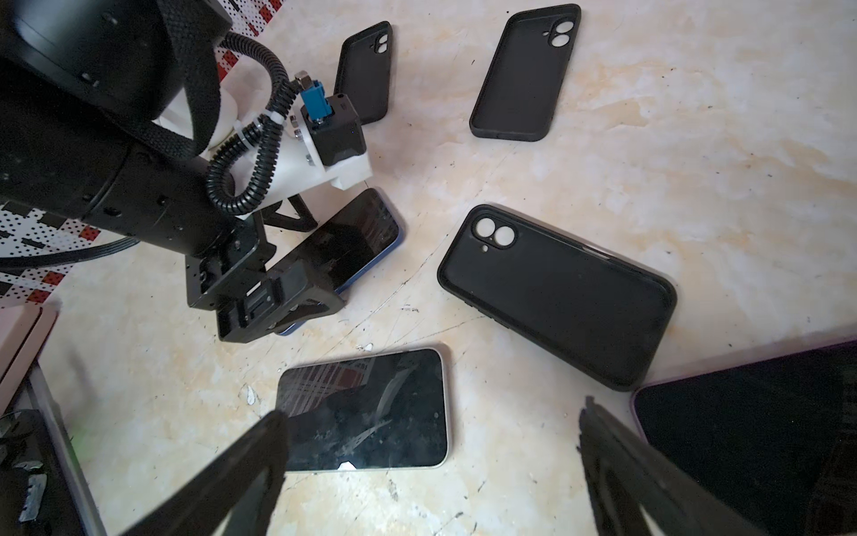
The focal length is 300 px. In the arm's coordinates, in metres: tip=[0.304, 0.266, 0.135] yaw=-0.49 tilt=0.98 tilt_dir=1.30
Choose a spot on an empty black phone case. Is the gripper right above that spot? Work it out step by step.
Empty black phone case: pixel (556, 293)
Going straight down, the gripper lands at: (488, 429)
Gap right in the image ≈ 0.057 m
Gap up in the image ≈ 0.080 m
Image right, in the arm's axes = (cos(yaw), sin(yaw)) = (cos(-0.49), sin(-0.49)) = (0.882, -0.471)
Image up, in the arm's axes = (-sin(yaw), cos(yaw)) = (0.471, 0.882)
Move = gap right * image right + gap up * image up = 0.057 * (0.882, -0.471) + 0.080 * (0.471, 0.882) = (0.088, 0.044) m
New position = tip + move = (0.304, 0.266) + (0.088, 0.044) = (0.392, 0.310) m
Length of the move = sqrt(0.088^2 + 0.044^2) = 0.098 m
Lined up (within 0.02 m)? 0.098 >= 0.02, so no
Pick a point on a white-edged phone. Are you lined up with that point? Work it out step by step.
White-edged phone: pixel (366, 408)
Going straight down, the gripper lands at: (488, 429)
Gap right in the image ≈ -0.087 m
Gap up in the image ≈ 0.014 m
Image right, in the arm's axes = (cos(yaw), sin(yaw)) = (cos(-0.49), sin(-0.49)) = (0.882, -0.471)
Image up, in the arm's axes = (-sin(yaw), cos(yaw)) = (0.471, 0.882)
Move = gap right * image right + gap up * image up = -0.087 * (0.882, -0.471) + 0.014 * (0.471, 0.882) = (-0.070, 0.053) m
New position = tip + move = (0.304, 0.266) + (-0.070, 0.053) = (0.234, 0.319) m
Length of the move = sqrt((-0.070)^2 + 0.053^2) = 0.088 m
Lined up (within 0.02 m)? 0.088 >= 0.02, so no
